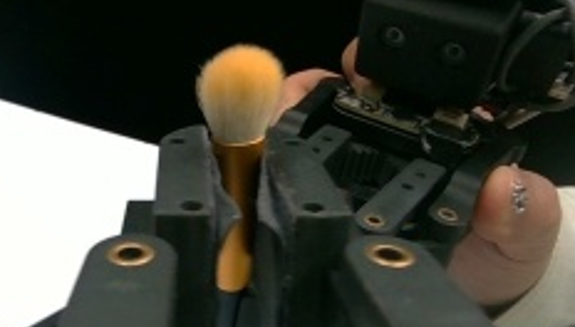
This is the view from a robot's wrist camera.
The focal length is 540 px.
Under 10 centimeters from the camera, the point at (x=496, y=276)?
Nope
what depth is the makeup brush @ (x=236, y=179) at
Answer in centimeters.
Looks like 10.4 centimeters.
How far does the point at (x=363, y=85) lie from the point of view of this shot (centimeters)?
The camera is 20.3 centimeters from the point at (x=363, y=85).
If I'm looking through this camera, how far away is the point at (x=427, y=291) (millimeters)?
The point at (x=427, y=291) sits about 71 millimeters away.
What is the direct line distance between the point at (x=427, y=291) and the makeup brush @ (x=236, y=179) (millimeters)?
They're about 45 millimeters apart.
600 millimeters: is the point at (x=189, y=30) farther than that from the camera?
Yep
